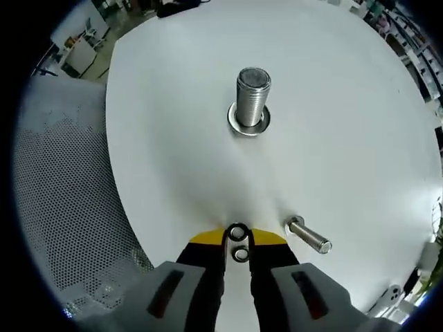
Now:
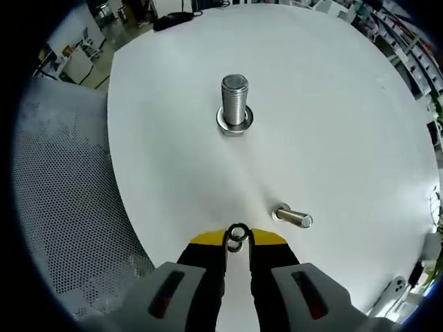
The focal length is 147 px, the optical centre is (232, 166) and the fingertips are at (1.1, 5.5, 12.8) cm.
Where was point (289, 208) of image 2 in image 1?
[303, 222]
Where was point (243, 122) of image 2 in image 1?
[258, 124]
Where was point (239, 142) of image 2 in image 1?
[251, 144]
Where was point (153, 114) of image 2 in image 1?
[155, 109]
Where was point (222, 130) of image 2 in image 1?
[233, 131]
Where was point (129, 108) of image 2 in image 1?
[130, 102]
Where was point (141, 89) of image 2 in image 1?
[143, 82]
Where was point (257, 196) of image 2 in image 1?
[270, 206]
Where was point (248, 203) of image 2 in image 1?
[258, 209]
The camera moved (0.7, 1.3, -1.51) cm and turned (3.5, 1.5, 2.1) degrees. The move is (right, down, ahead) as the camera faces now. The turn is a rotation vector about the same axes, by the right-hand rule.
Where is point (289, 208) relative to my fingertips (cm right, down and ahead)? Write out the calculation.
In image 1: (303, 222)
Lens distortion: too large to triangulate
Depth by eye ≈ 13.5 cm
Right of the camera ≈ 5.7 cm
Down from the camera ≈ 4.2 cm
From the fingertips = (right, down, depth) - fingertips = (5.7, 4.2, 13.5) - (1.1, 5.5, 12.8) = (4.6, -1.3, 0.7) cm
Is that point where the fingertips would close? maybe
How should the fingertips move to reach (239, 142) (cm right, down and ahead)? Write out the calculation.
In image 1: (251, 144)
Lens distortion: small
With the camera's turn undone = (251, 144) rotated by (-3.5, -1.5, -2.1) degrees = (246, 153)
Shift in y = 153 - 142 = 11 px
Pixels from centre = 153 - 166 = -13 px
Depth = (focal length * move down - pixels from centre * move ahead) / shift = (147 * 1.3 - (-13) * (-1.51)) / 11 = (191.1 - 19.63) / 11 = 171.47 / 11 = 15.6 cm
Right of the camera = (x - centre x) * depth / focal length = (239 - 232) * 15.6 / 147 = 0.7 cm
Down from the camera = (y - centre y) * depth / focal length = (142 - 166) * 15.6 / 147 = -2.5 cm
From the fingertips = (right, down, depth) - fingertips = (0.7, -2.5, 15.6) - (1.1, 5.5, 12.8) = (-0.4, -8.0, 2.8) cm
Is that point where the fingertips would close? no
